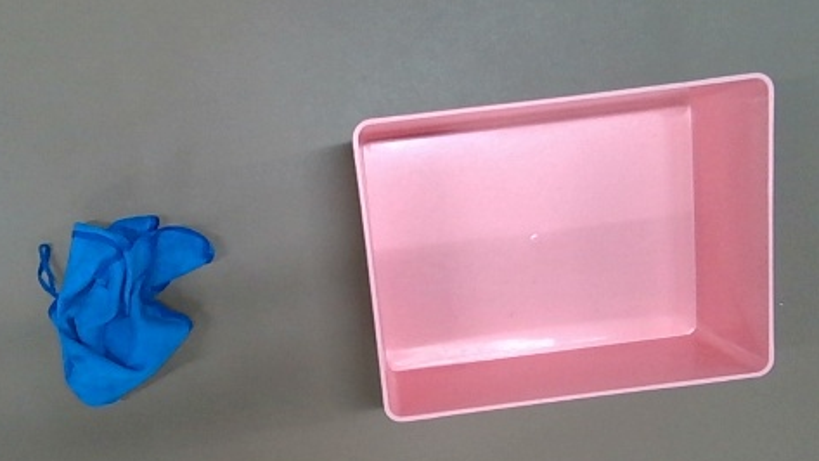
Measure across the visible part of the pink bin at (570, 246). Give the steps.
True size ≈ 33.0 cm
Edge pixels: (370, 271), (771, 224)
Size in pixels = √((771 − 370)² + (271 − 224)²) = 404 px
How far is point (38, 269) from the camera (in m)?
0.619
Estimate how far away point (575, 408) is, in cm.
65.3
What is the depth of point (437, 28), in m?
0.584
